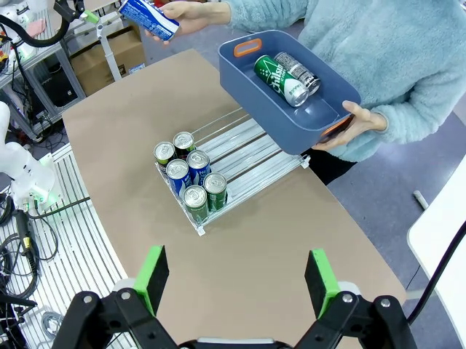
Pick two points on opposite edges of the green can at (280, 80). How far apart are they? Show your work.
Physical size ≈ 4.8 cm
Edges: (273, 89), (288, 72)
Apparent size = sqrt((288 - 273)^2 + (89 - 72)^2) = 23 px
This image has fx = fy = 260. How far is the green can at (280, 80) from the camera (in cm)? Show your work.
Distance = focal length * physical size / apparent size = 260 * 4.8 / 23 = 54.3 cm
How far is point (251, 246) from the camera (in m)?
0.654
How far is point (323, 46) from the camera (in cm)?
57.8
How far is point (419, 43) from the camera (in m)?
0.383
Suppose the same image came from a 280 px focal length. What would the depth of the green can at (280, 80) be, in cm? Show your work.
Distance = focal length * physical size / apparent size = 280 * 4.8 / 23 = 58.4 cm
